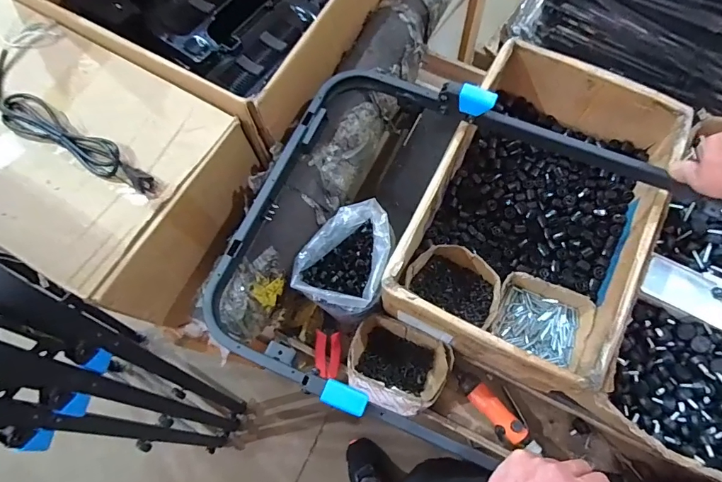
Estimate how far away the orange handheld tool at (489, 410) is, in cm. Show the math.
Opposite edges: (457, 374), (528, 444)
Physical size parallel to the image plane ≈ 18.0 cm
Apparent size = √((528 - 457)² + (444 - 374)²) = 100 px
Focal length ≈ 420 px
Distance from the camera = focal length × physical size / apparent size = 420 × 18.0 / 100 = 75.6 cm
